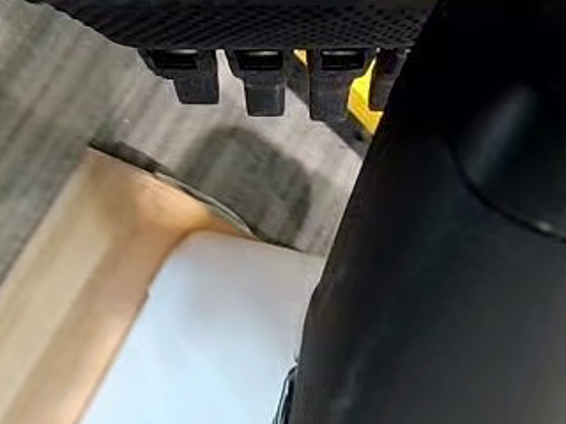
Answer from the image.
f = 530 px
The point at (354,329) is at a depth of 9.0 centimetres.
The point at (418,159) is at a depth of 7.1 centimetres.
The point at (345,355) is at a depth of 9.3 centimetres.
